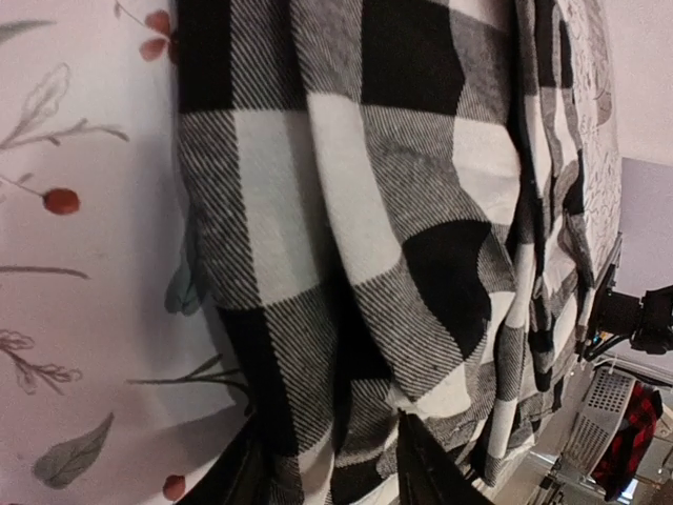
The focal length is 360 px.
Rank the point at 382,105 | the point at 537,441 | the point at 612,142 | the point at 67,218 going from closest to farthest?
the point at 67,218 < the point at 382,105 < the point at 612,142 < the point at 537,441

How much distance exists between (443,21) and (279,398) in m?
0.11

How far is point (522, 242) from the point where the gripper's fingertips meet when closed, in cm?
9.7

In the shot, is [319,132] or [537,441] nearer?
[319,132]

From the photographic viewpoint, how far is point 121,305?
0.228ft

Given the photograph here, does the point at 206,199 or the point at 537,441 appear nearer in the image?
the point at 206,199

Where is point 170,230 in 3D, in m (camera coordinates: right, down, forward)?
(-0.036, -0.004, 0.074)

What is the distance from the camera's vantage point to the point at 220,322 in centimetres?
8.6

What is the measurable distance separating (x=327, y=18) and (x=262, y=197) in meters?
0.04

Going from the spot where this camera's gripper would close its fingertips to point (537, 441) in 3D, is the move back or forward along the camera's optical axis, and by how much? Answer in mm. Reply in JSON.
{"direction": "forward", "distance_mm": 281}

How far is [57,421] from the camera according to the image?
6.1 cm

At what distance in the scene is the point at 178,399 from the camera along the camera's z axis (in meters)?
0.08

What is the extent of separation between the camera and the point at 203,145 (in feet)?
0.20

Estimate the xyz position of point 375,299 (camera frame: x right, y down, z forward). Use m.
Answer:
(0.009, 0.011, 0.076)

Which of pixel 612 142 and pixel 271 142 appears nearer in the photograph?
pixel 271 142

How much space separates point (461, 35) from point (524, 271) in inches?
3.61

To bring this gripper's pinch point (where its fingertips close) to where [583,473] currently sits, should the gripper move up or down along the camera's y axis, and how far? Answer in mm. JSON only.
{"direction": "down", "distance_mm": 544}

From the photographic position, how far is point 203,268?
8.1cm

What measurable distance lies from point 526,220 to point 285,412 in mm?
111

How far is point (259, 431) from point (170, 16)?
97 mm

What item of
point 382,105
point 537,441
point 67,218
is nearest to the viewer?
point 67,218

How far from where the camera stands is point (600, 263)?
400 millimetres

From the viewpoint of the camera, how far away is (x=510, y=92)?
0.354 feet

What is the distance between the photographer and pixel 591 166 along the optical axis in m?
0.29

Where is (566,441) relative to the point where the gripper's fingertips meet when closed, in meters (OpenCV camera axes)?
(0.569, 0.421, 0.566)

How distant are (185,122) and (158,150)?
0.49 inches

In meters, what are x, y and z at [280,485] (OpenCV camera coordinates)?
(-0.012, 0.053, 0.068)
